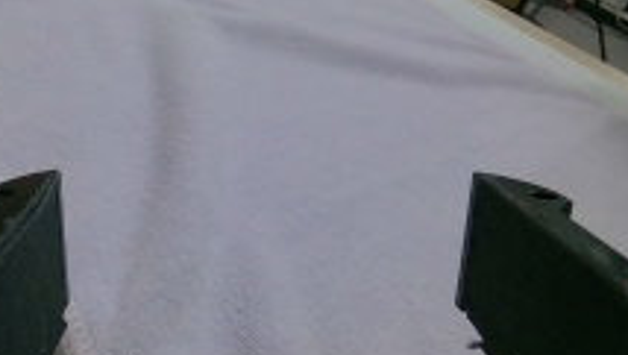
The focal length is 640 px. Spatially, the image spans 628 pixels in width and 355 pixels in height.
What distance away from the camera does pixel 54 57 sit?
0.838 feet

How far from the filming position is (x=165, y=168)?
225 millimetres

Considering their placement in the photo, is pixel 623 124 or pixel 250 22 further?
pixel 623 124

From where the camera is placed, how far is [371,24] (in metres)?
0.408

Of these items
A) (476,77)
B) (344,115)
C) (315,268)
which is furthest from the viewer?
(476,77)

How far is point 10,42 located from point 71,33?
31 millimetres

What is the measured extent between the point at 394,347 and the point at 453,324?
28 millimetres

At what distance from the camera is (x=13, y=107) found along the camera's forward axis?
219 mm

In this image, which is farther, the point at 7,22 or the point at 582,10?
the point at 582,10

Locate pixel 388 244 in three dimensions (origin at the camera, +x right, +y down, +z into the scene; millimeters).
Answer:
(26, 25, 238)

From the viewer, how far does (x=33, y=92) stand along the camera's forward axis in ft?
0.758

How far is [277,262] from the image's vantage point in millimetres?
208

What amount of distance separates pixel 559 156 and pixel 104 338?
0.264 metres

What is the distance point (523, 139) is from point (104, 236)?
239 mm

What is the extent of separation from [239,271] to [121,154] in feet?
0.207

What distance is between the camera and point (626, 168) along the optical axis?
0.367 metres

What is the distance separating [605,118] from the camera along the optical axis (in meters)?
0.416

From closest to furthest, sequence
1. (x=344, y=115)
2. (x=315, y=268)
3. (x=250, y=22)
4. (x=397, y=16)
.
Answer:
(x=315, y=268) < (x=344, y=115) < (x=250, y=22) < (x=397, y=16)

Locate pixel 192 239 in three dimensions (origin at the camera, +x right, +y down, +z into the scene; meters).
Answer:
(-0.039, 0.020, 0.201)

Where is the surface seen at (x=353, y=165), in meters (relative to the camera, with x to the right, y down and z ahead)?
(0.015, -0.005, 0.272)

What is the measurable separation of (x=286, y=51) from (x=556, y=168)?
0.145 metres

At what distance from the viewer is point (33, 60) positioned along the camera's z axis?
0.247 meters
